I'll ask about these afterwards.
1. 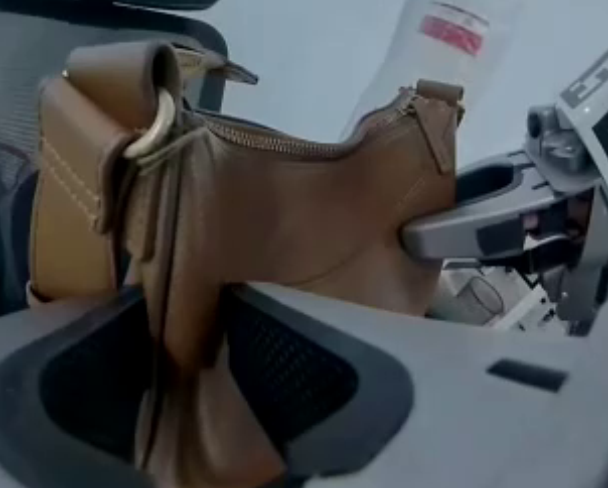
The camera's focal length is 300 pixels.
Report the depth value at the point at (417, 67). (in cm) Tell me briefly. Around 77.7 centimetres.
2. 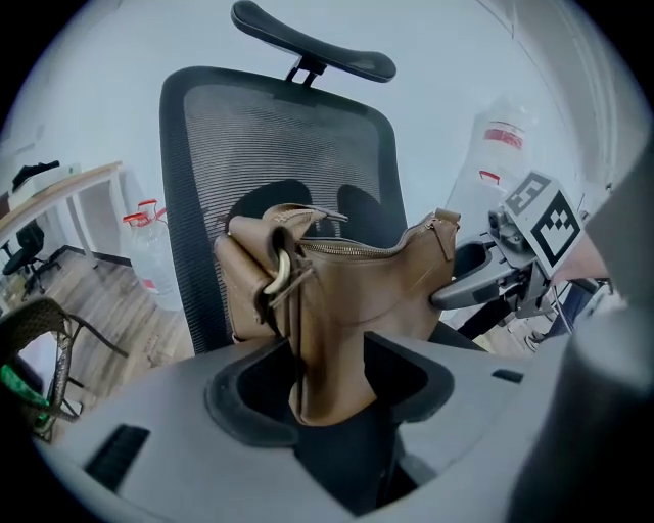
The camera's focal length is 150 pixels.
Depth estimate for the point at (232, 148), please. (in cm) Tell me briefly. Looks like 17.0 centimetres.
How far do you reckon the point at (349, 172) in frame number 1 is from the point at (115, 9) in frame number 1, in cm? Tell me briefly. Close to 50.7 centimetres.
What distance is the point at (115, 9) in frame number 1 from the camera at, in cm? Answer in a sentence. That's 33.9 centimetres.
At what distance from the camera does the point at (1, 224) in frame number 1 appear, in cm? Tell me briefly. Approximately 28.5 centimetres.
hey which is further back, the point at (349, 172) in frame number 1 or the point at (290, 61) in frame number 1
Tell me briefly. Probably the point at (290, 61) in frame number 1.
